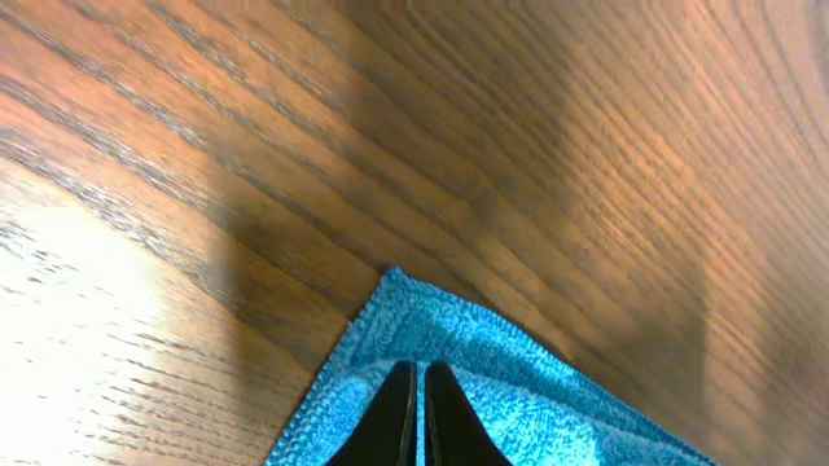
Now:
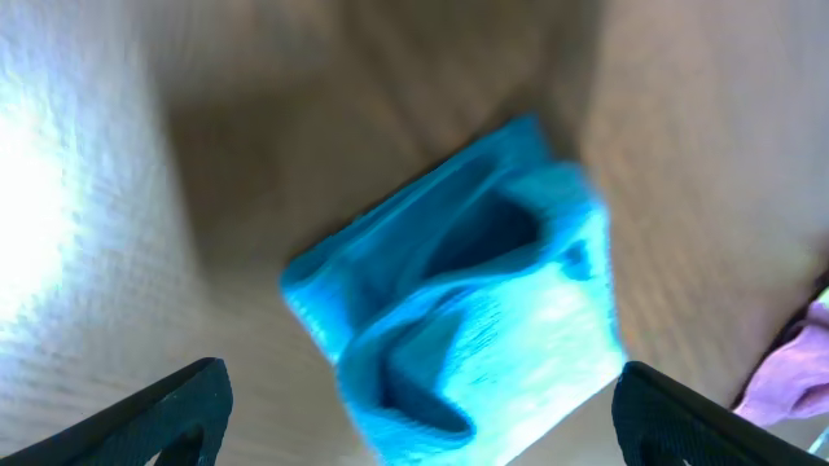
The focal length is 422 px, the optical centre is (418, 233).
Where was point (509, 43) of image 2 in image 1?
[400, 216]
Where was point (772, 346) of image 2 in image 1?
out of view
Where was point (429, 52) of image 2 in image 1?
[288, 255]
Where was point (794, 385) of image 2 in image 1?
out of view
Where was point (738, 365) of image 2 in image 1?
out of view
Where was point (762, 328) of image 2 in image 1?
out of view
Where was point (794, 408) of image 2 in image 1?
out of view
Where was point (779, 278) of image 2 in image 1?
out of view
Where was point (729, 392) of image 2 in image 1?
out of view
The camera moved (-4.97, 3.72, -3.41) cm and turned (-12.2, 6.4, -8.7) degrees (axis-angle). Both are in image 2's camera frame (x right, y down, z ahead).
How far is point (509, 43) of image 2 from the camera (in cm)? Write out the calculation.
In image 1: (400, 216)
Lens distortion: small
Without the rotation = (400, 216) rotated by (12.2, -6.4, 8.7) degrees = (361, 117)
Parallax in x = 361 - 509 = -148 px
Pixels from centre = 361 - 418 = -57 px
Depth = (focal length · move right - pixels from centre · move ahead) / parallax = (422 · (-4.97) - (-57) · (-3.41)) / (-148) = (-2097.34 - 194.37) / (-148) = -2291.71 / (-148) = 15.5 cm
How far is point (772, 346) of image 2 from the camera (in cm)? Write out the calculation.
In image 1: out of view, so can't triangulate
Depth by eye ≈ 43.9 cm
